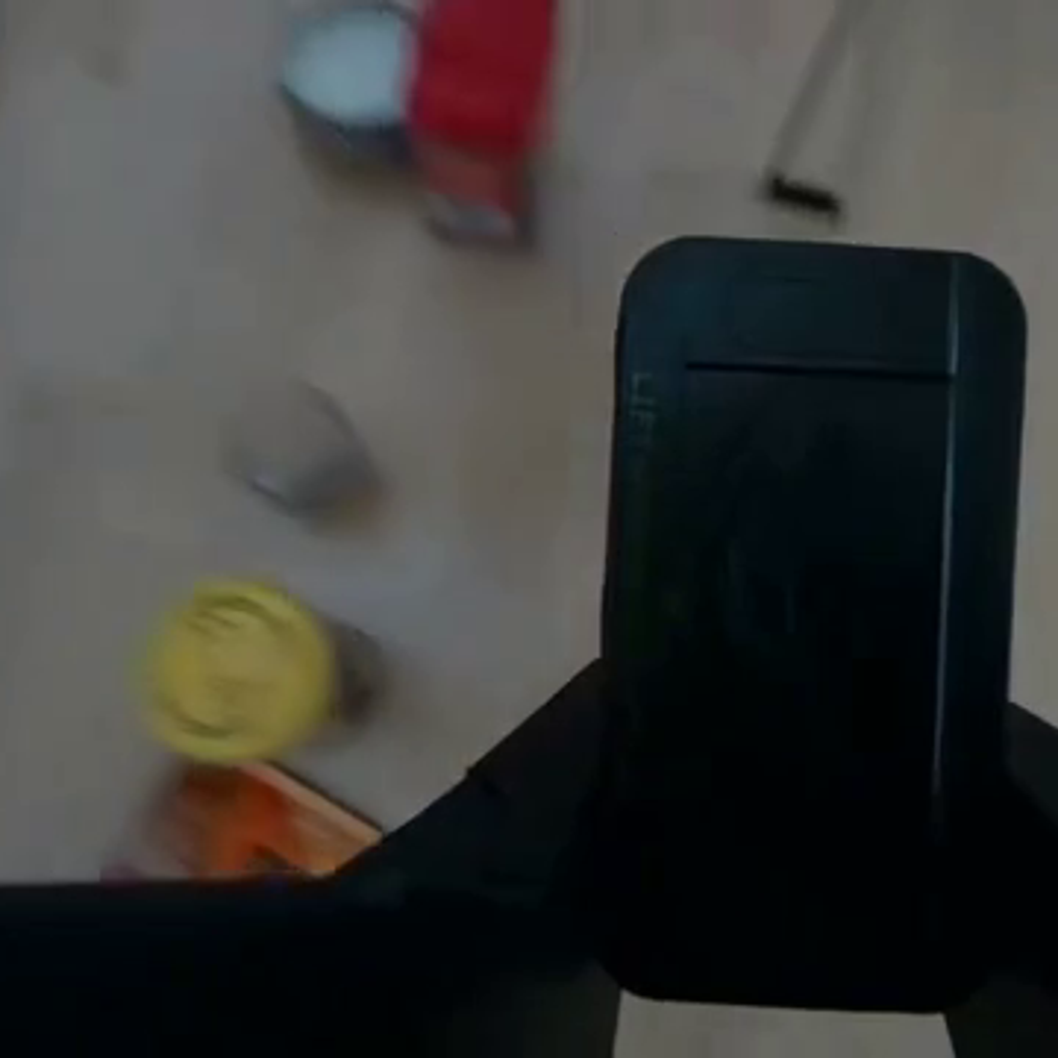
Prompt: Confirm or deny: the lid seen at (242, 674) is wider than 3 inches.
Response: no

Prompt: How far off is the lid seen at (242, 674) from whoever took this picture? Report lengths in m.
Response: 0.249 metres

